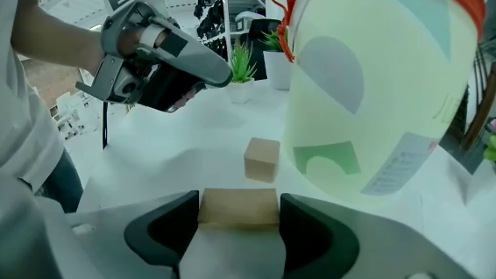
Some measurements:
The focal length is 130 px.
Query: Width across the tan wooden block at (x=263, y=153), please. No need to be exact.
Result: 3 centimeters
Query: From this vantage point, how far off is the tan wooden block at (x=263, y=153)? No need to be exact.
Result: 12 centimeters
